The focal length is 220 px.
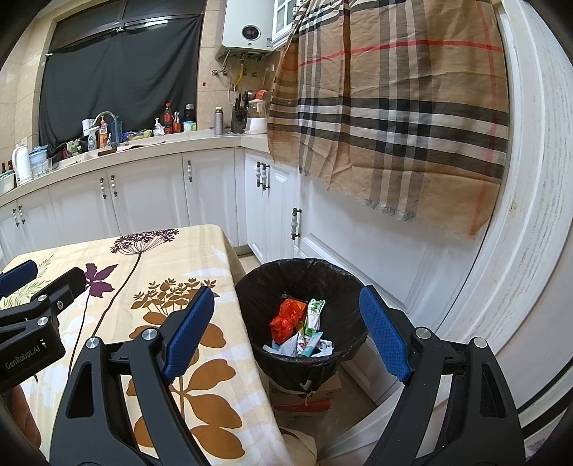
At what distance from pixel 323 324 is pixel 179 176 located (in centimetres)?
102.7

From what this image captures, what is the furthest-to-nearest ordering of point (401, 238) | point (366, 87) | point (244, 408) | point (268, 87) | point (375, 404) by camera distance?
1. point (268, 87)
2. point (375, 404)
3. point (401, 238)
4. point (366, 87)
5. point (244, 408)

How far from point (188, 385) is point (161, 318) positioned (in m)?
0.109

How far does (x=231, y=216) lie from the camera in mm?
1314

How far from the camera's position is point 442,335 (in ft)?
1.086

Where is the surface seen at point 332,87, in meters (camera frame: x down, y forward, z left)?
(-0.318, 0.408, -0.099)

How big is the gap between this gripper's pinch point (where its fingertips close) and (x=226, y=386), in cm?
14.0

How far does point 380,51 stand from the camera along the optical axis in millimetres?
270

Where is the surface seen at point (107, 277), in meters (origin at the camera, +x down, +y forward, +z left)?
(0.084, 0.293, 0.326)

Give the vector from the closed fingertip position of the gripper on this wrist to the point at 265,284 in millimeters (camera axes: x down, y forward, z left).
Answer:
(84, 356, 51)

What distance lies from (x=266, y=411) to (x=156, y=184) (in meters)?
1.170

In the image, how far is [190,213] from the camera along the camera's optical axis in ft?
3.865

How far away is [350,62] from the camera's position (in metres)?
0.339

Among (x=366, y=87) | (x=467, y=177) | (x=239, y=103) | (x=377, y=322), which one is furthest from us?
(x=239, y=103)

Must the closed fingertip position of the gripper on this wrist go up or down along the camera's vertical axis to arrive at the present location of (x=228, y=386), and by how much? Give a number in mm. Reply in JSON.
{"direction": "down", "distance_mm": 117}

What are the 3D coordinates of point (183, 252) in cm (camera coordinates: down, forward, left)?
(4.0, 38.5, 19.8)

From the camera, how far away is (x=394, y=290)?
0.445 m

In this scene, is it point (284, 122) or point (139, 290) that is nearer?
point (139, 290)

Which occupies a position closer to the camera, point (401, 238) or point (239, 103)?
point (401, 238)

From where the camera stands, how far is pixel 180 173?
1.055 meters

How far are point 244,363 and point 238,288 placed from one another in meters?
0.225

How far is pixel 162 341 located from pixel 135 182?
119.6 cm

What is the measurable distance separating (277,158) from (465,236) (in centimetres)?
53.2

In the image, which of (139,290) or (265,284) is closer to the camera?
(139,290)

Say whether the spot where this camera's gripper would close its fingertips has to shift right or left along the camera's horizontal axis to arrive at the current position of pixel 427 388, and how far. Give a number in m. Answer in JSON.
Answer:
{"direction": "right", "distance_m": 0.041}

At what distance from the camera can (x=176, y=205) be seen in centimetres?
111.7

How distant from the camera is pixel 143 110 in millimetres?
1218
